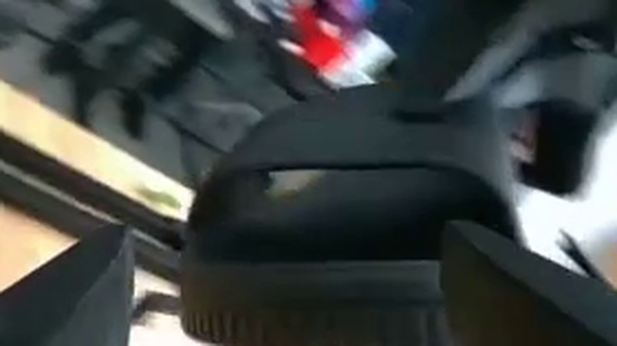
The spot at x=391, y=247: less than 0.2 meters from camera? Yes
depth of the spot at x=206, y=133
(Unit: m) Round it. 3.7
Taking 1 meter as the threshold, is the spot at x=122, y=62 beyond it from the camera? Yes
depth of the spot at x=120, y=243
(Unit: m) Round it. 0.1
